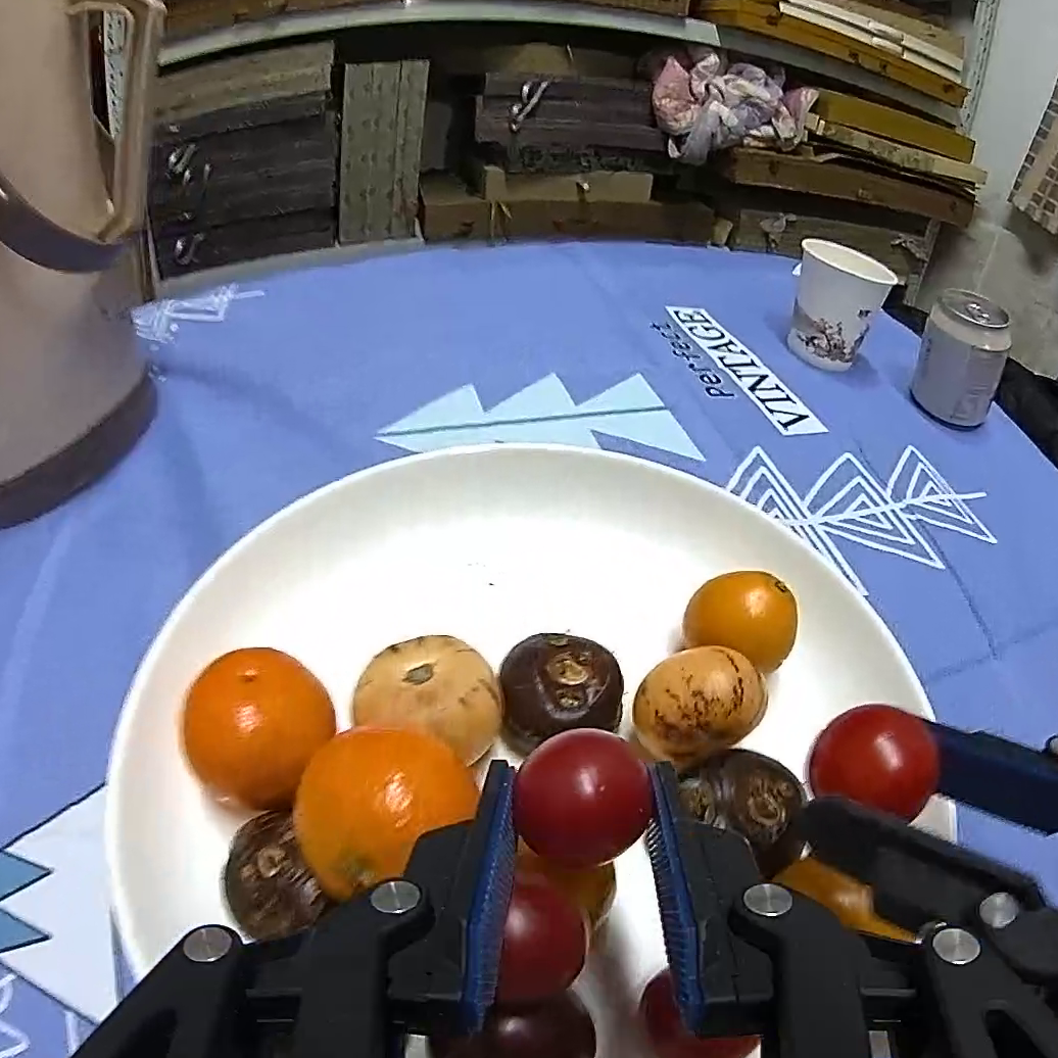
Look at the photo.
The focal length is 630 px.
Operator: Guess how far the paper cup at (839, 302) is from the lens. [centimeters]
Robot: 37 cm
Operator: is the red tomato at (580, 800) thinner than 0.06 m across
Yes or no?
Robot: yes
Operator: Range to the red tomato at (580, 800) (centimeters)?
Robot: 11 cm
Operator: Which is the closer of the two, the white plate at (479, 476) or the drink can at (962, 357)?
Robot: the white plate
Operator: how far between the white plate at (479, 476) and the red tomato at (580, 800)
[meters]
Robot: 0.17 m
